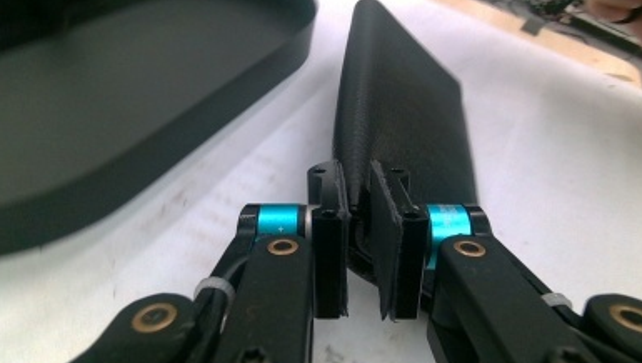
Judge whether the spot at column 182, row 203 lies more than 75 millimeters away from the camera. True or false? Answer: true
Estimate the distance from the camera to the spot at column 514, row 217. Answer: 206 millimeters
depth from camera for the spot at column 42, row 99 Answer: 200 millimeters
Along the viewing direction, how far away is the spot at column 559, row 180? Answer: 235 millimeters
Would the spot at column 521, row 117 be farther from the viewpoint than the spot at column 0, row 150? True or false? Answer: true
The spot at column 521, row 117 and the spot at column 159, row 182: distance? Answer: 257 millimeters
